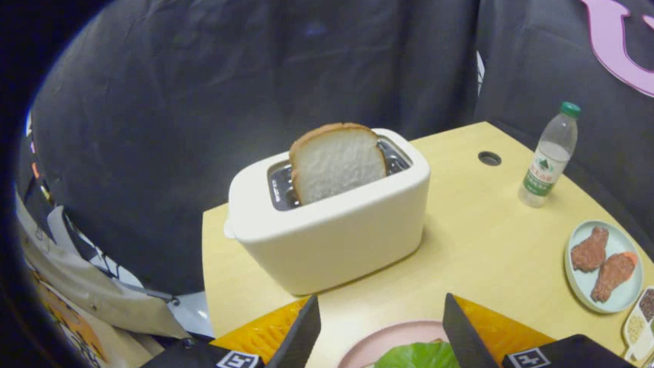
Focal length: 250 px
**Which is nearer to us in this shot, the wooden table at pixel [480, 241] or the cream toaster at pixel [331, 225]?**
the cream toaster

**Could you estimate how far point [342, 268] is from the camera? (Unit: mm)**
277 mm

**How far does point [509, 127] lie from the point of view of this shot? (Unit: mm)**
566 mm

**Hey, which is nearer the camera, point [227, 290] or point [333, 308]?**
point [333, 308]

**Which is nearer to the camera, would you say: point [488, 219] or point [264, 87]?**
point [488, 219]

**Estimate depth: point [402, 25]. (Unit: mm)**
477 mm

